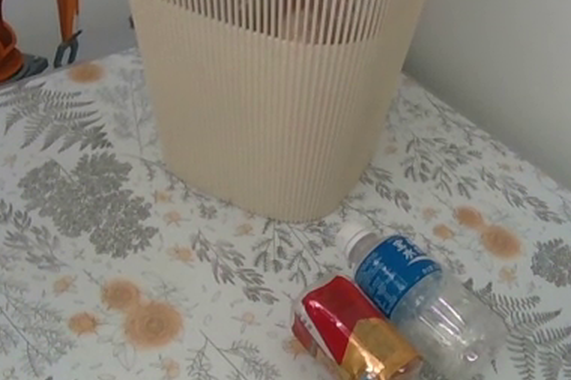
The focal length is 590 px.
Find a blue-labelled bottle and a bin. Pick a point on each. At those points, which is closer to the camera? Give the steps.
Blue-labelled bottle: pixel (454, 331), depth ≈ 45.7 cm
Bin: pixel (277, 8), depth ≈ 39.8 cm
Comparison: 39.8 < 45.7
Answer: bin
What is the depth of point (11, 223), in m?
0.538
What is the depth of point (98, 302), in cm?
49.4
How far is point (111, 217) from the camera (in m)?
0.555
